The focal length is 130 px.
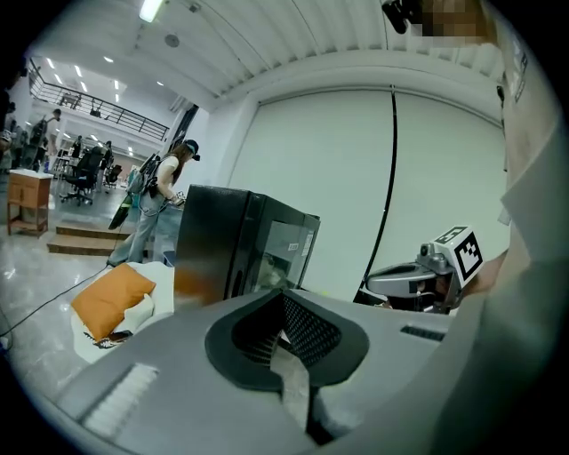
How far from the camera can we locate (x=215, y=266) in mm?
281

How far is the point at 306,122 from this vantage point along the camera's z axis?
47.18 inches

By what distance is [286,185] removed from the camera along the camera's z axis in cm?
123.1

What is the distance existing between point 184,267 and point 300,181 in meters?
1.065

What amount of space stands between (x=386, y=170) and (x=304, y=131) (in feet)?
2.825

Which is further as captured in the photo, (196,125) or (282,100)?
(196,125)

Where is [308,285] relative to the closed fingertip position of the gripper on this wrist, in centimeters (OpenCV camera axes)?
(20.6, 45.0, 91.9)

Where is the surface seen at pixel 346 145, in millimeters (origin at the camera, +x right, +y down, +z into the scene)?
(541, -672, 987)

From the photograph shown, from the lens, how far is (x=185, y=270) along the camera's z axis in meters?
0.377

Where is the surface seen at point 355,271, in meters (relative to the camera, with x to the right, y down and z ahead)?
(0.526, 0.344, 0.877)

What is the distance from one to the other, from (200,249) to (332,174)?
1.056 m

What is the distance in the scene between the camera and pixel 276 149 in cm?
133.9

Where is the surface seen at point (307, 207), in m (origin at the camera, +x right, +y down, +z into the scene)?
(0.205, -0.140, 1.111)

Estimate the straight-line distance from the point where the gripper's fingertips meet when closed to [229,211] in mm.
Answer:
217

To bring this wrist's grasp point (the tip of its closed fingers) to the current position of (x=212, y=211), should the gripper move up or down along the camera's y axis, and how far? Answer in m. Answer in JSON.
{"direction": "up", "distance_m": 0.084}

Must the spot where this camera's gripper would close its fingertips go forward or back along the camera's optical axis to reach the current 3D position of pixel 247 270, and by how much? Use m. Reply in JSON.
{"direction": "forward", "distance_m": 0.133}

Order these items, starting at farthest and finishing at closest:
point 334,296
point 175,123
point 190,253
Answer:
point 175,123 → point 334,296 → point 190,253

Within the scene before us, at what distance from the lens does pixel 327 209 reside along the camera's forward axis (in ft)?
3.360

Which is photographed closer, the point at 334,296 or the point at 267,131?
the point at 334,296

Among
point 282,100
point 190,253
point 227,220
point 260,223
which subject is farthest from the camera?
point 282,100

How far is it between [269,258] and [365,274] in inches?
36.34

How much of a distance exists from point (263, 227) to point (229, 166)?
5.475 ft

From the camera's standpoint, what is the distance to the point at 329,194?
3.374ft

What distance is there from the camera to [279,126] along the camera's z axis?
4.483ft

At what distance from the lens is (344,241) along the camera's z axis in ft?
3.077

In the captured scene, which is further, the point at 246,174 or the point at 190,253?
the point at 246,174

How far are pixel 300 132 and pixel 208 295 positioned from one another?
4.923 feet
